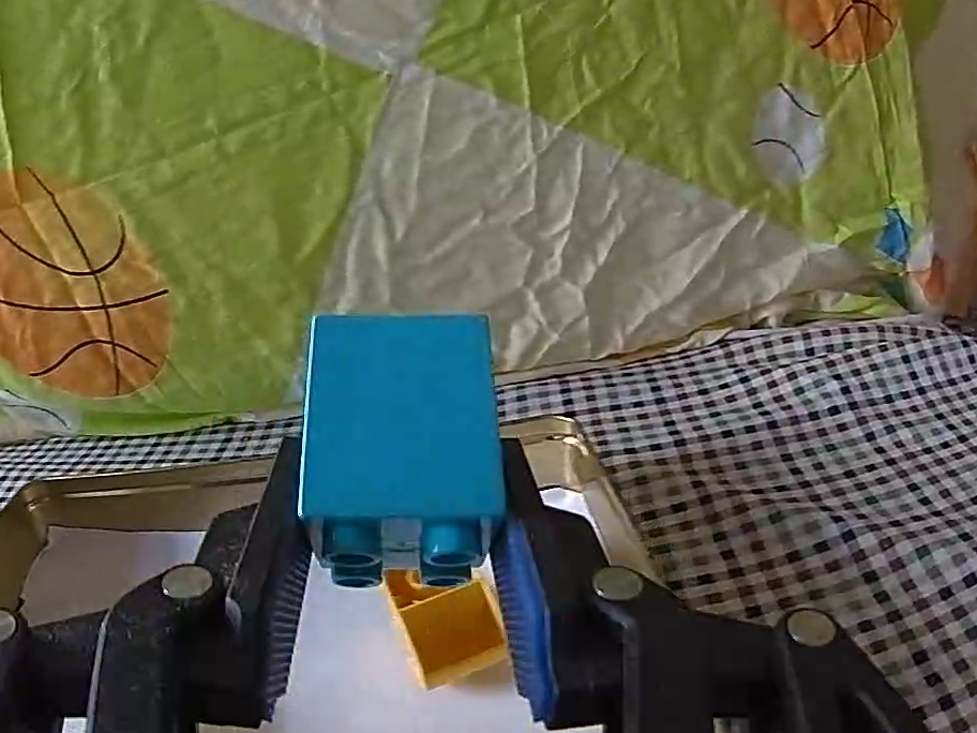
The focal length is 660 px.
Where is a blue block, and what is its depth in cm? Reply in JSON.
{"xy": [402, 484], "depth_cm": 9.6}
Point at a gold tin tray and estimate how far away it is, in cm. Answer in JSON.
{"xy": [569, 460], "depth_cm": 28.5}
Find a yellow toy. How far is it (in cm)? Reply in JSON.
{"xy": [450, 629], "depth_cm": 19.1}
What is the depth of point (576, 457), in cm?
28.0
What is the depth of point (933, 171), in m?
0.36
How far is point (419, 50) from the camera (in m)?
0.35
